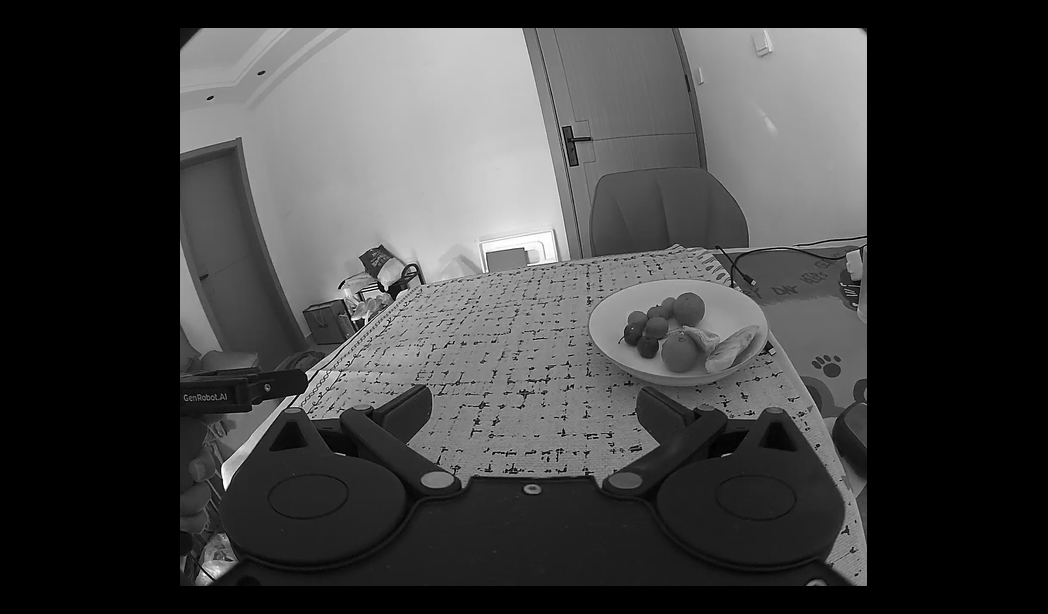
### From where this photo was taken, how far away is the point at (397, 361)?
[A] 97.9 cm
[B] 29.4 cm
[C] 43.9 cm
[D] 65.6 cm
C

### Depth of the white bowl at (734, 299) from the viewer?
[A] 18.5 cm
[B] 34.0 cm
B

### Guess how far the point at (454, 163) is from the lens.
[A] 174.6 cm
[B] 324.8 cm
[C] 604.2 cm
A

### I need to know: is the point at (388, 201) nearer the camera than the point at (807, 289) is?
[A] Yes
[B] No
B

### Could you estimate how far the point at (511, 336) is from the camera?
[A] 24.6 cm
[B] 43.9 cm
B

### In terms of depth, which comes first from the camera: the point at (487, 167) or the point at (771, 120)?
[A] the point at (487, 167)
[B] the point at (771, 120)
B

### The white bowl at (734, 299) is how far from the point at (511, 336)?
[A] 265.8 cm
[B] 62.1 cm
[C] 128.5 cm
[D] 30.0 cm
D

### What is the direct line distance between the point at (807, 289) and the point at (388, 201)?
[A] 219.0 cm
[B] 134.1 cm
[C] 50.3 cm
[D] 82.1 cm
A

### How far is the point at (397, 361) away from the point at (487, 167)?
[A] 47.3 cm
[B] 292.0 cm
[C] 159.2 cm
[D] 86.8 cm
C

